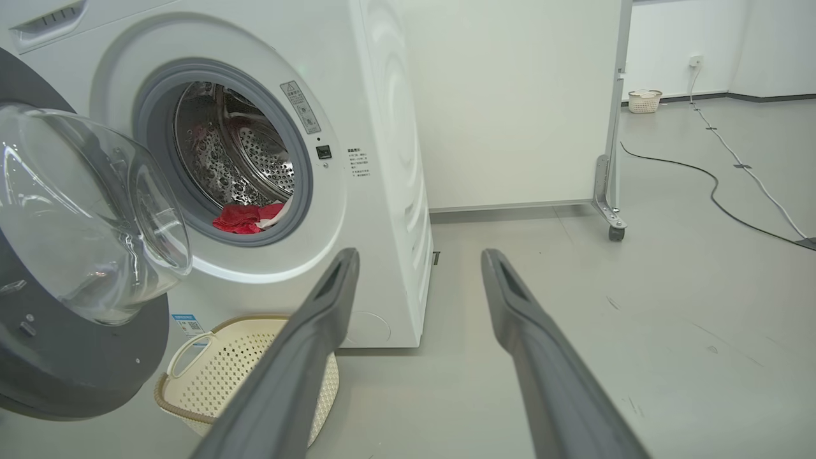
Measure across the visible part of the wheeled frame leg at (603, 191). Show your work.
True size ≈ 25.5 cm
Edges: (596, 163), (616, 240)
Size in pixels = √((616 - 596)² + (240 - 163)²) = 80 px
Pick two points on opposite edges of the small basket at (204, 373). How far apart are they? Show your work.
True size ≈ 22.7 cm
Edges: (174, 416), (245, 317)
Size in pixels = √((245 - 174)² + (416 - 317)²) = 122 px
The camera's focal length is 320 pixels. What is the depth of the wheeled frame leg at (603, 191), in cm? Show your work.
Depth = focal length · true size / size in pixels = 320 · 25.5 / 80 = 102.0 cm
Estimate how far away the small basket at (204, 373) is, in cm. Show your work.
Depth = focal length · true size / size in pixels = 320 · 22.7 / 122 = 59.5 cm
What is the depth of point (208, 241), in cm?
61.9
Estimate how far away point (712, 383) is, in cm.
54.6
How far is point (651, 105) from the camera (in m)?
2.149
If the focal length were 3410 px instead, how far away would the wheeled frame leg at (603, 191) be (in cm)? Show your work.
Depth = focal length · true size / size in pixels = 3410 · 25.5 / 80 = 1086.9 cm
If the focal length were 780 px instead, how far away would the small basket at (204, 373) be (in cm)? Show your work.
Depth = focal length · true size / size in pixels = 780 · 22.7 / 122 = 145.1 cm
